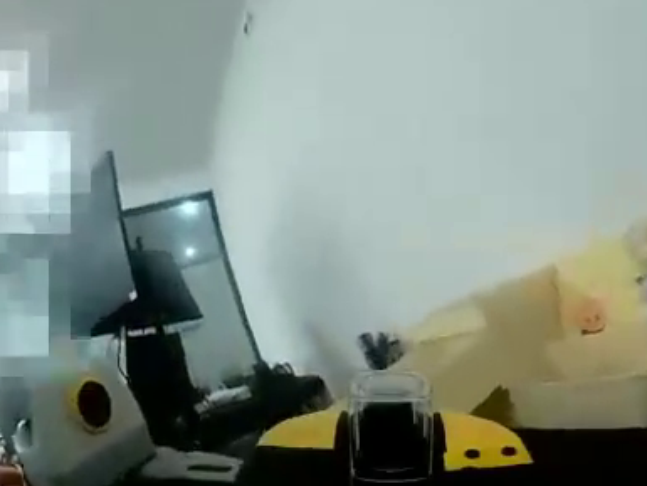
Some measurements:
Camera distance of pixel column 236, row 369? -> 2.4 metres
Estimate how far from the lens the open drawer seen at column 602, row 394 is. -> 0.2 metres
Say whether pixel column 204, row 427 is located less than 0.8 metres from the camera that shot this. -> no
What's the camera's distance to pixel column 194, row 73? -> 1.7 metres
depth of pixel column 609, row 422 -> 0.2 metres
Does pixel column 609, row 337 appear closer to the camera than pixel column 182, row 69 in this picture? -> yes
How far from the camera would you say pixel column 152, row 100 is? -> 1.8 metres
